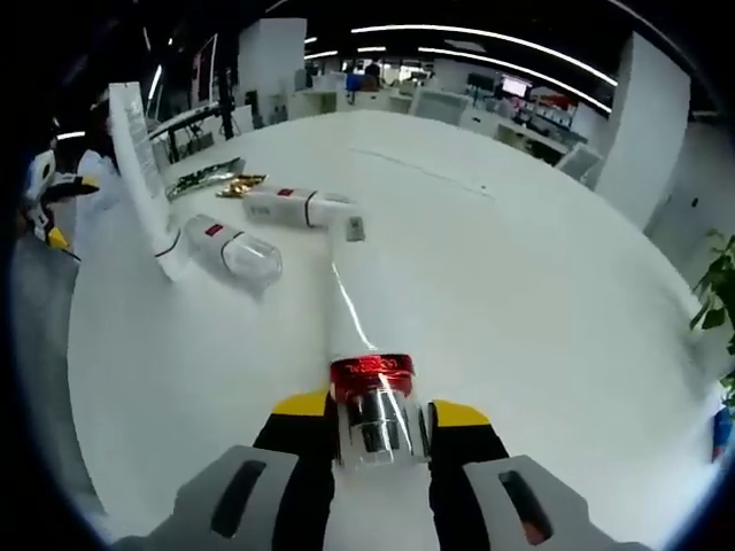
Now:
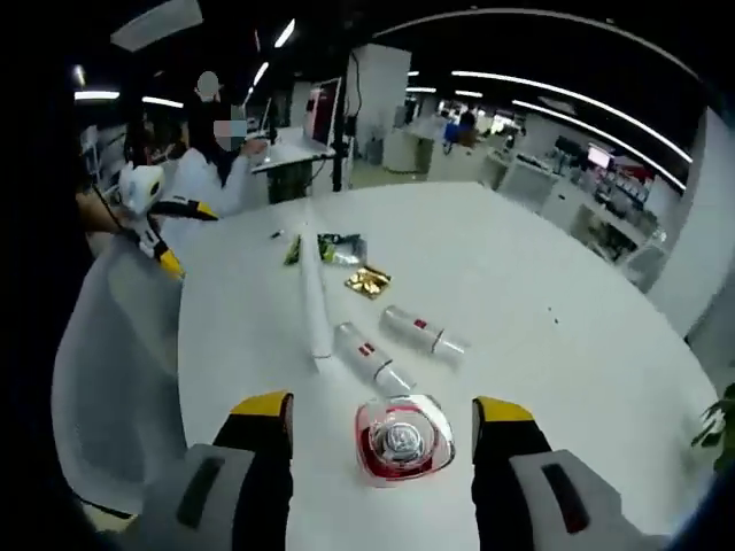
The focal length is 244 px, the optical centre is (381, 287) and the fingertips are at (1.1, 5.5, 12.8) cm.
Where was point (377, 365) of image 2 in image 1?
[224, 242]
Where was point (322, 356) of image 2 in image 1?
[162, 252]
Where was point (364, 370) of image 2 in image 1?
[217, 259]
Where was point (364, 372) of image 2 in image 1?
[219, 263]
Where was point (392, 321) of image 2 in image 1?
[252, 201]
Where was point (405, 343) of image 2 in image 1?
[277, 224]
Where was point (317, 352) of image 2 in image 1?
[156, 249]
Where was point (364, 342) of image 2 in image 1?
[214, 224]
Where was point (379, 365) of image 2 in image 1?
[226, 241]
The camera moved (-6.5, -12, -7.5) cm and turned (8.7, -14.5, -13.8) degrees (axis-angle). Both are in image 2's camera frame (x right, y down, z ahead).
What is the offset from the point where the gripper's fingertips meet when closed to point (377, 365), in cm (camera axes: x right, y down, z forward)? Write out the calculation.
In image 1: (224, 242)
Lens distortion: too large to triangulate
Depth by eye ≈ 26.3 cm
Right of the camera ≈ -0.5 cm
Down from the camera ≈ 8.8 cm
From the fingertips = (right, down, depth) − fingertips = (-0.5, 8.8, 26.3) − (1.1, 5.5, 12.8) = (-1.6, 3.3, 13.5) cm
Between the fingers? no
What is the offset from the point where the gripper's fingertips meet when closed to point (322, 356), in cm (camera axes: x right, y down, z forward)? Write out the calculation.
In image 1: (162, 252)
Lens distortion: too large to triangulate
Depth by eye ≈ 26.0 cm
Right of the camera ≈ -6.7 cm
Down from the camera ≈ 7.7 cm
From the fingertips = (right, down, depth) − fingertips = (-6.7, 7.7, 26.0) − (1.1, 5.5, 12.8) = (-7.8, 2.2, 13.2) cm
Between the fingers? no
